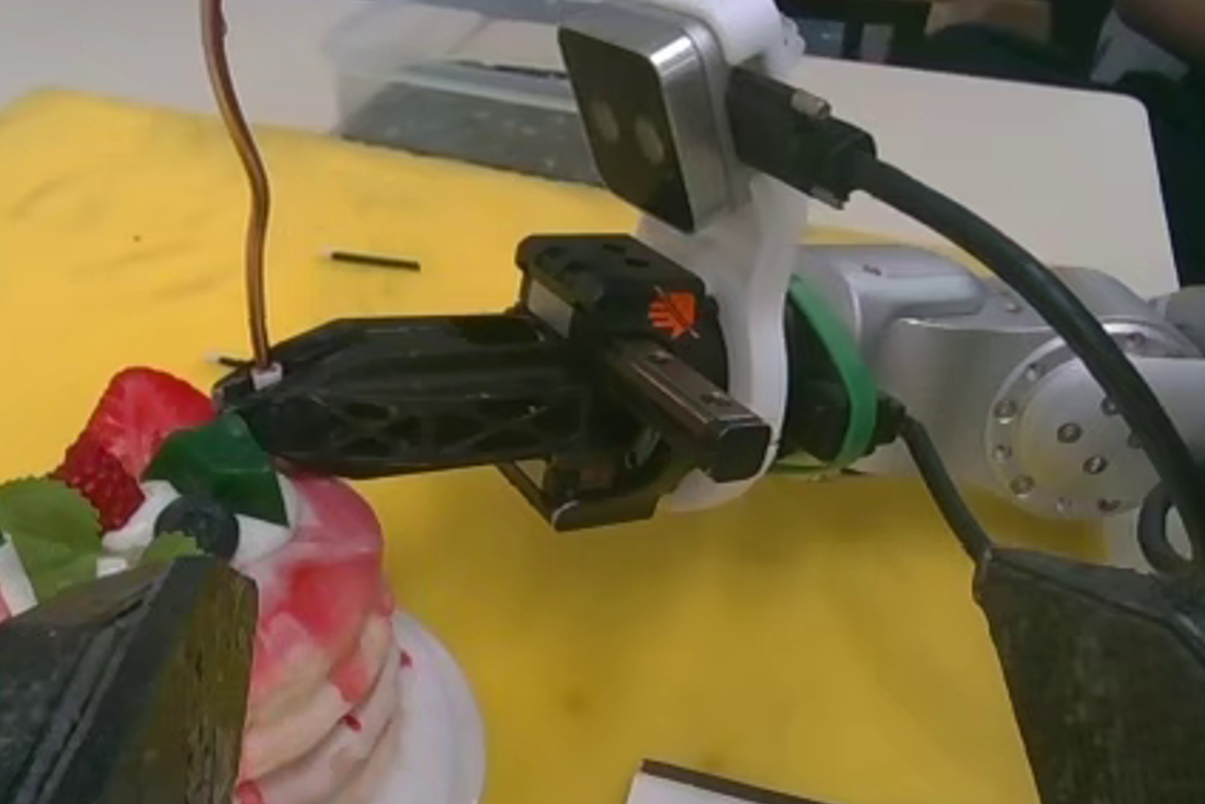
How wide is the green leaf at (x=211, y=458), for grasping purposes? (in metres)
0.021 m

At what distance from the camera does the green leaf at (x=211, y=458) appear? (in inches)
7.9 in

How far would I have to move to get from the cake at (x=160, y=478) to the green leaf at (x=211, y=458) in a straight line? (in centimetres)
1.0 cm

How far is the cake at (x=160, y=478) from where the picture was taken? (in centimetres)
19.8 cm

